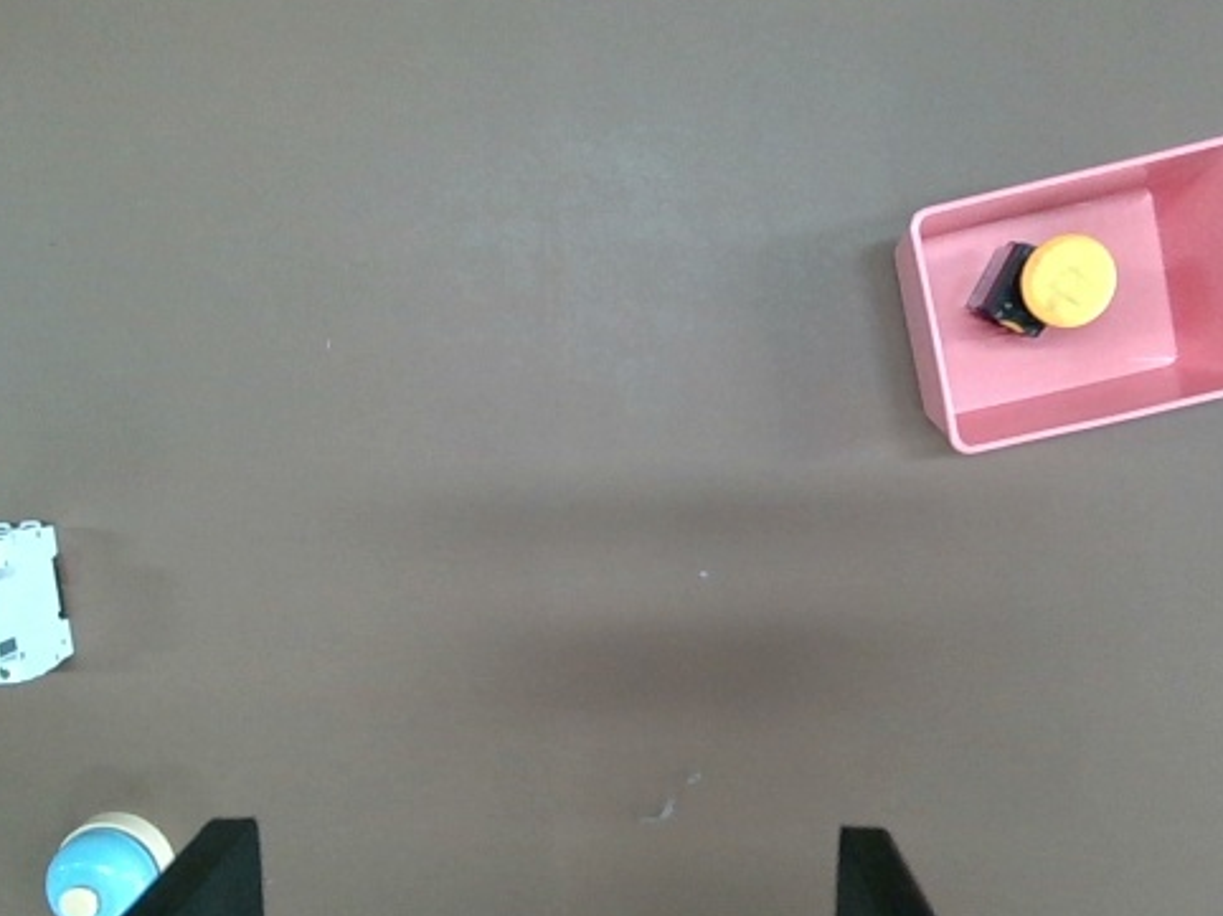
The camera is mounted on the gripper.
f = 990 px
Identify the yellow button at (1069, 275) and give its position relative to the camera as x, y, z in millimeters, using the axes x right, y down, z forward.
188, -92, 411
